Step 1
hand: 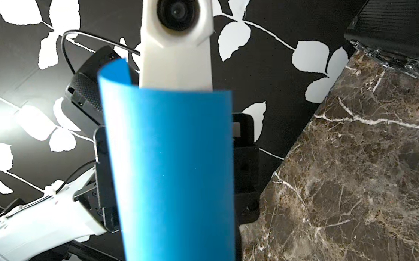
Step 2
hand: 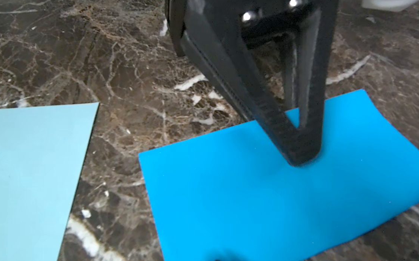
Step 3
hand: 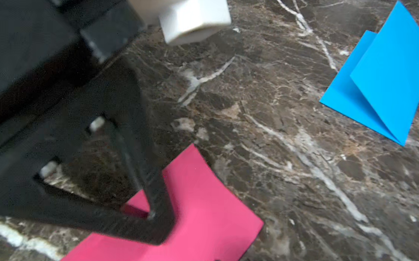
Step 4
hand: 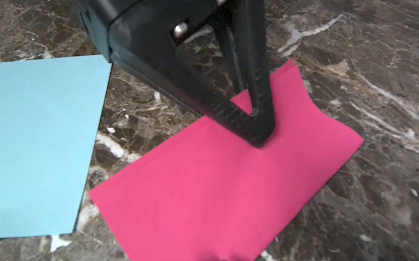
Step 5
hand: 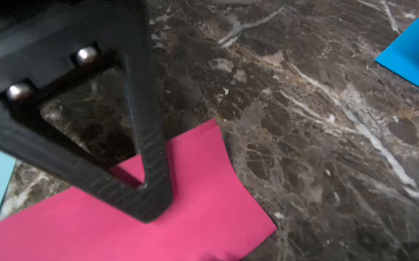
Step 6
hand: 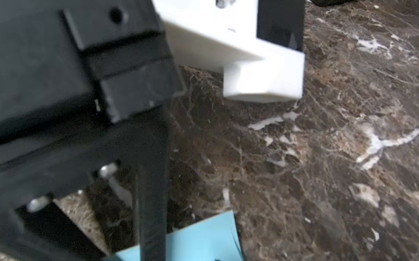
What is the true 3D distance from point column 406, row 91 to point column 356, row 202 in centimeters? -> I'd say 11.8 cm.
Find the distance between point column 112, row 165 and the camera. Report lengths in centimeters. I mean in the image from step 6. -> It's about 8.2 cm away.
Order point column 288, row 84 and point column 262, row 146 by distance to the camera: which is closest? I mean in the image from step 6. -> Should be point column 288, row 84.
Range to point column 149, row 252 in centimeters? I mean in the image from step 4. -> I'd say 10.3 cm.
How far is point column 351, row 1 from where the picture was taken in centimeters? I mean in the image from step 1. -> Roughly 57.9 cm from the viewpoint.
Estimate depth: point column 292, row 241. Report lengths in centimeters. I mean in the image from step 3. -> About 13.3 cm from the camera.
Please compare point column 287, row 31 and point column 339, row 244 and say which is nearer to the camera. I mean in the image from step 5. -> Point column 339, row 244.
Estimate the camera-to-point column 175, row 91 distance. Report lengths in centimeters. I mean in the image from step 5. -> I'd estimate 15.5 cm.
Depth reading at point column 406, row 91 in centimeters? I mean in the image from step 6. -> Maybe 20.6 cm.
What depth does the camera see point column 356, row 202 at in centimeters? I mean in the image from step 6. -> I'd estimate 14.7 cm.
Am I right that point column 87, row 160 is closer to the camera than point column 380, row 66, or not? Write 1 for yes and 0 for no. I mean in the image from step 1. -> 0
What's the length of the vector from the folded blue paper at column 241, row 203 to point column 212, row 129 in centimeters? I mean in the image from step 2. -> ~4.8 cm
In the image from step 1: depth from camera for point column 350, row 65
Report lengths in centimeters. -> 54.9 cm.
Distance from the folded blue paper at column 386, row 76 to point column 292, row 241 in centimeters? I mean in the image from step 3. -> About 13.1 cm apart.
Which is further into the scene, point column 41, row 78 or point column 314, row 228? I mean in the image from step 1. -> I think point column 41, row 78.
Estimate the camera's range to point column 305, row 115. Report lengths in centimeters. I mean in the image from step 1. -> Maybe 65.5 cm.
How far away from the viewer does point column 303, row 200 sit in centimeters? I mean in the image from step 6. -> Around 14.6 cm.
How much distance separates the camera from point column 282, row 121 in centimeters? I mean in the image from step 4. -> It's 13.2 cm away.
